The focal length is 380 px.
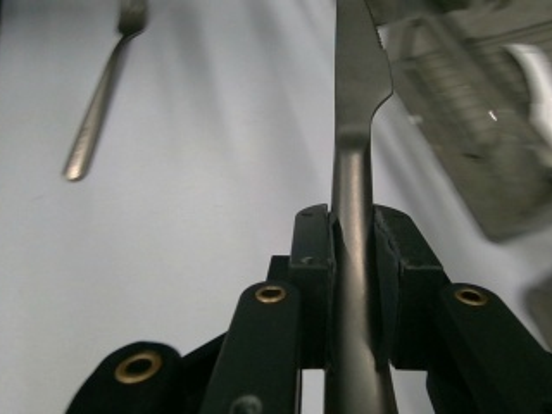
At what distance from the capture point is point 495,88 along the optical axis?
0.794ft

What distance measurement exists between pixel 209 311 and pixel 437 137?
0.157 metres

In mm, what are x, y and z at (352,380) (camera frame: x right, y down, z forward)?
(16, 35, 75)

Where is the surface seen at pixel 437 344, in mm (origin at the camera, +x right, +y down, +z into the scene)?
(31, 26, 69)

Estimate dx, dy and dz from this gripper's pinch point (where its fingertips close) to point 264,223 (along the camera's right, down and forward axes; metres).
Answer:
(-0.025, 0.003, 0.099)

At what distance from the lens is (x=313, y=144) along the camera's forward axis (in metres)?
0.234

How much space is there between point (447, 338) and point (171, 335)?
153mm

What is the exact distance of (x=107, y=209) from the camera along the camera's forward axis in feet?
0.738

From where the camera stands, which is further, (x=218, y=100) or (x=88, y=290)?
(x=218, y=100)

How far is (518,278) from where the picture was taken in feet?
0.590

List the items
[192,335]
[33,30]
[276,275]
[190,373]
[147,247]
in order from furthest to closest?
[33,30] → [147,247] → [192,335] → [276,275] → [190,373]

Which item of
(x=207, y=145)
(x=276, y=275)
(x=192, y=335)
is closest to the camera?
(x=276, y=275)

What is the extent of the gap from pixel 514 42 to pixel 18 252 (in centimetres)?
35.3

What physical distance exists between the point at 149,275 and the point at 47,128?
134 mm

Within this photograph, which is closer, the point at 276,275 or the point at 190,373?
the point at 190,373

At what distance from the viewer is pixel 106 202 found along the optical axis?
0.228 meters

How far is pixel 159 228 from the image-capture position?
0.216m

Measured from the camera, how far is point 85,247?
0.214m

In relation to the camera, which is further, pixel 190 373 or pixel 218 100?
pixel 218 100

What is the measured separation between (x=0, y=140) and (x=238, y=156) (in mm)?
156

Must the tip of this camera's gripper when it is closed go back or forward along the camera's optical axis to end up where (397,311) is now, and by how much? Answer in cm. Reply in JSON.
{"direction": "back", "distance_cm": 3.8}

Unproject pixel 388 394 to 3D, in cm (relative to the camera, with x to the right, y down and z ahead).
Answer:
(2.3, 3.8, 7.4)

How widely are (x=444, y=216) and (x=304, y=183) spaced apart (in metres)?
0.081

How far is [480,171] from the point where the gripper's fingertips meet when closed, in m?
0.109

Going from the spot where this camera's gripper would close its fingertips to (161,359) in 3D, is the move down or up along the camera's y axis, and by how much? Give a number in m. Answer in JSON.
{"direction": "down", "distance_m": 0.017}

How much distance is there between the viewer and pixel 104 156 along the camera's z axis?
9.62 inches

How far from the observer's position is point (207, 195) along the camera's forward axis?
22.3cm
